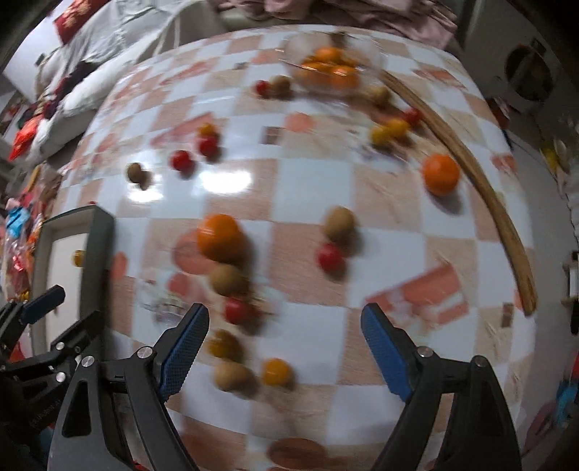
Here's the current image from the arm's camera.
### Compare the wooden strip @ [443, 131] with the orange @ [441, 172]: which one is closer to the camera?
orange

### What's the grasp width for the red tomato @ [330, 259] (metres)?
0.018

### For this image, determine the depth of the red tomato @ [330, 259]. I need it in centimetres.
15.5

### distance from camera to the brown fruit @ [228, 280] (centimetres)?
15.4

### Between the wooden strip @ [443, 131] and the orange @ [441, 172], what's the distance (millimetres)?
82

